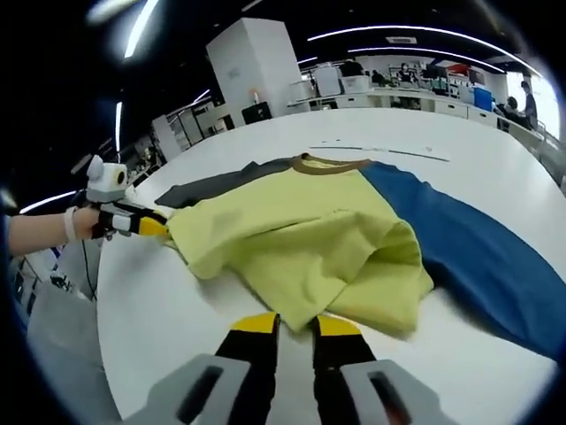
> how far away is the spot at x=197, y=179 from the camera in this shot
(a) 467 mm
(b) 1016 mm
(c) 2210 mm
a
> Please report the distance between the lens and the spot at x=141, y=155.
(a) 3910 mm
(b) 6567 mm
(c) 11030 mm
a
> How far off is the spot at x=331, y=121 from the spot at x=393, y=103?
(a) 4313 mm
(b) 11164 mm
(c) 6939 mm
a
